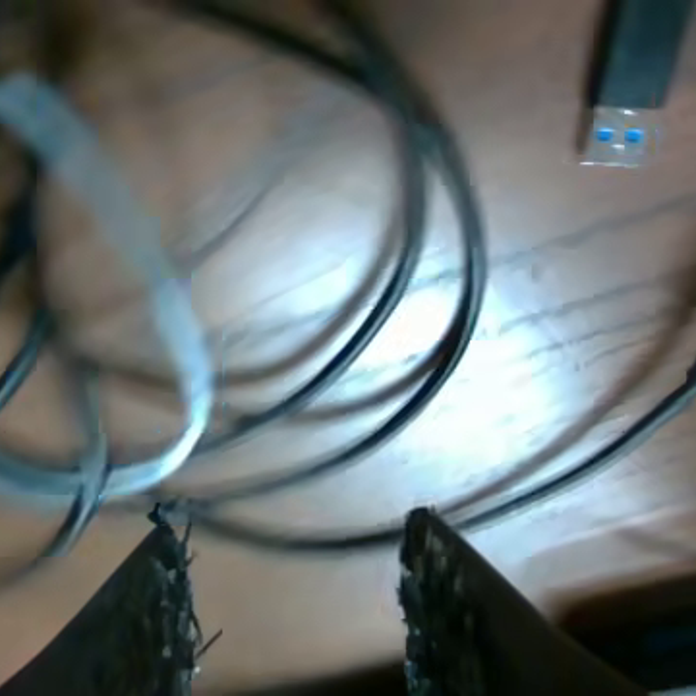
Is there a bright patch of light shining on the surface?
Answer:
Yes, a bright glare shows near the middle of the surface.
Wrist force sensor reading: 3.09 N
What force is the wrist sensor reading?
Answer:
The wrist force sensor reads 3.09 N.
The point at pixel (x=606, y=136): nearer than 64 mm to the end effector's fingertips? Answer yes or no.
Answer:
No
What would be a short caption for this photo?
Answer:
Gripper over loose cables and a USB plug
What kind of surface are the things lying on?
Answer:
A light brown, wood-look surface
